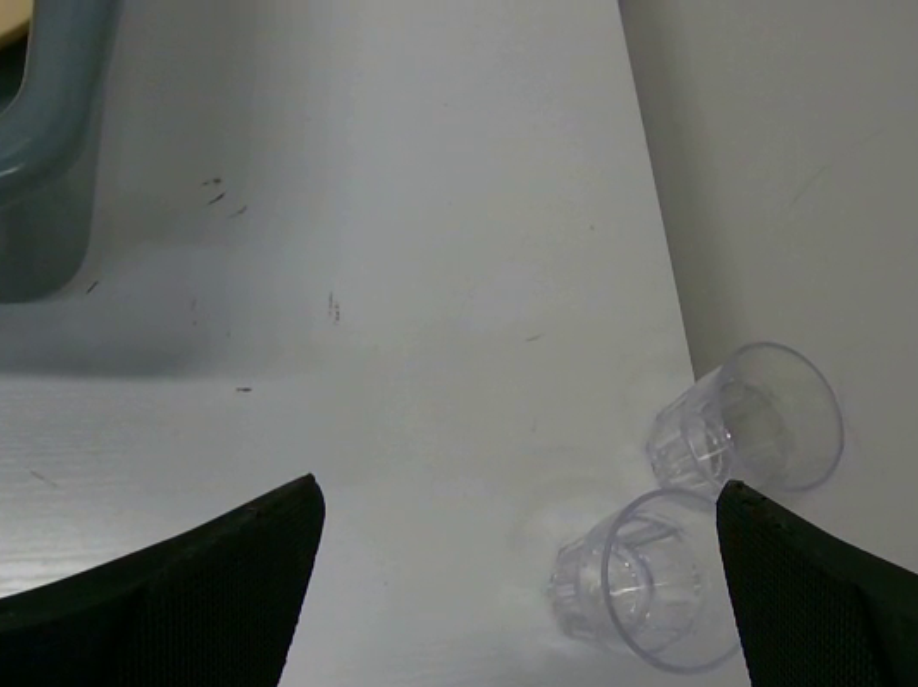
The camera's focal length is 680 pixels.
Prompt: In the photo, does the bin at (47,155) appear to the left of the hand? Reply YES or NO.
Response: YES.

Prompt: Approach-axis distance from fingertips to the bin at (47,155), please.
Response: 11 centimeters.

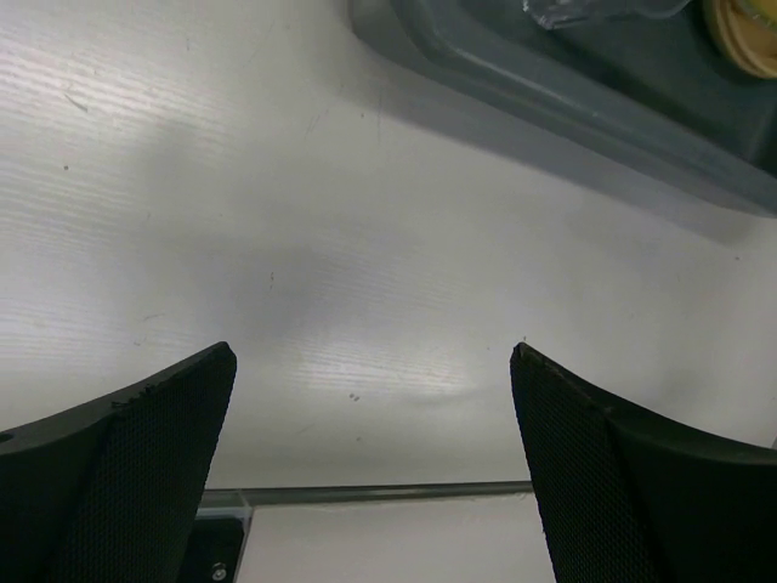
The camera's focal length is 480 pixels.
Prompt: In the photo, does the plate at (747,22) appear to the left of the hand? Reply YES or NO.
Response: NO.

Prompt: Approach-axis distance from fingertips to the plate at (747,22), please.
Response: 33 centimeters.

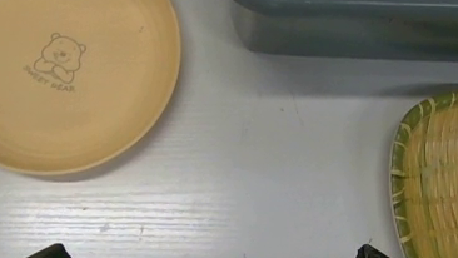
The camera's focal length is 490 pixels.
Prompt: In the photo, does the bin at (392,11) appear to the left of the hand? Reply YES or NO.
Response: NO.

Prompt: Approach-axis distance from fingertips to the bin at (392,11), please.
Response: 17 centimeters.

